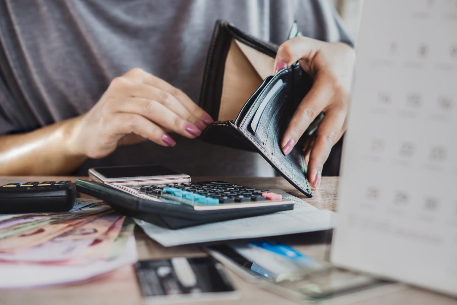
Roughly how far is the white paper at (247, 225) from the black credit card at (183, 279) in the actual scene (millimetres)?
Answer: roughly 97 millimetres
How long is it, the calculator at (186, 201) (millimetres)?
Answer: Looks like 177 millimetres.
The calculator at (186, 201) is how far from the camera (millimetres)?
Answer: 415 millimetres, roughly.
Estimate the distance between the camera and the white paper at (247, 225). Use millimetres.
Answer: Depth: 409 millimetres.
